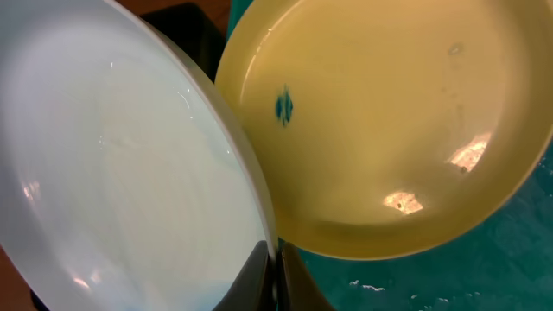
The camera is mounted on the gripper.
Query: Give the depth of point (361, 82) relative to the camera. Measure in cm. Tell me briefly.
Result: In camera coordinates, point (361, 82) has a depth of 17.1 centimetres.
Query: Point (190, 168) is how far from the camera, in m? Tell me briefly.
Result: The camera sees point (190, 168) at a depth of 0.107 metres.
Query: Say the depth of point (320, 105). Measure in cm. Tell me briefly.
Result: The range from the camera to point (320, 105) is 18.4 centimetres.
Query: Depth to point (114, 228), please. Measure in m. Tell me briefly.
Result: Looking through the camera, point (114, 228) is about 0.139 metres away.
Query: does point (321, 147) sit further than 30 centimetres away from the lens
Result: No
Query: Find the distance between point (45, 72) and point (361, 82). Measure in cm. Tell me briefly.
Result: The distance of point (45, 72) from point (361, 82) is about 16.2 centimetres.
